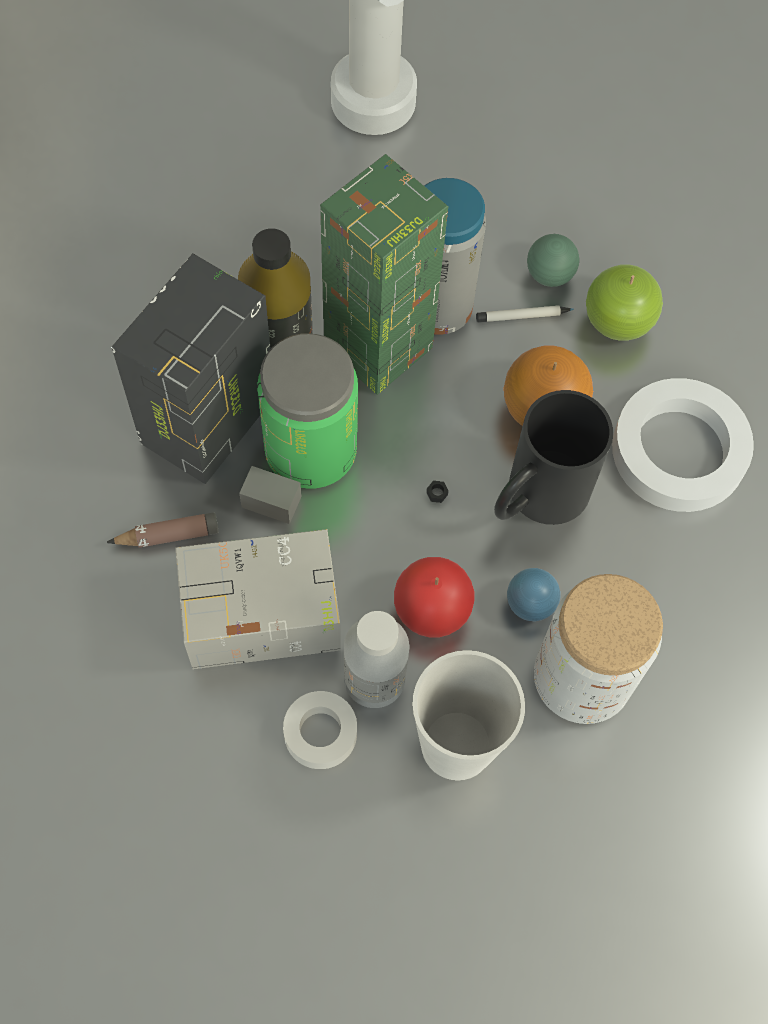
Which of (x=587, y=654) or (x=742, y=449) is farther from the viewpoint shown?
(x=742, y=449)

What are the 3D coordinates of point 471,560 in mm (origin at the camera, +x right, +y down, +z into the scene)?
(72, 40, 1143)

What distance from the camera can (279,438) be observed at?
1.090m

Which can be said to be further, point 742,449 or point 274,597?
point 742,449

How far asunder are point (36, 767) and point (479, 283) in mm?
570

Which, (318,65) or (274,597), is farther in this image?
(318,65)

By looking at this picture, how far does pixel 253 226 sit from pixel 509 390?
30.1 centimetres

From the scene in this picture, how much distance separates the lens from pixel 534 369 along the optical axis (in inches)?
44.91

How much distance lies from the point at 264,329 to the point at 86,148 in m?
0.346

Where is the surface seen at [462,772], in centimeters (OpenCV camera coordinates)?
(5.8, 19.3, 102.3)

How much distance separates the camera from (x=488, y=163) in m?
1.309

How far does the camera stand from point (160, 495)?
1.159 metres

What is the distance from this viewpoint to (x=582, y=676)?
0.986 meters

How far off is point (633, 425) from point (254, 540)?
341 mm

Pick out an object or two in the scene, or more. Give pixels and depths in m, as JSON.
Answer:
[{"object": "bottle", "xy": [375, 660], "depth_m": 1.004}, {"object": "marker", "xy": [169, 531], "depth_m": 1.127}]

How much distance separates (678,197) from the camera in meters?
1.298

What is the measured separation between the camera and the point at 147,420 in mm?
1118

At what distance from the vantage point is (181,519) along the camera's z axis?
1133 millimetres
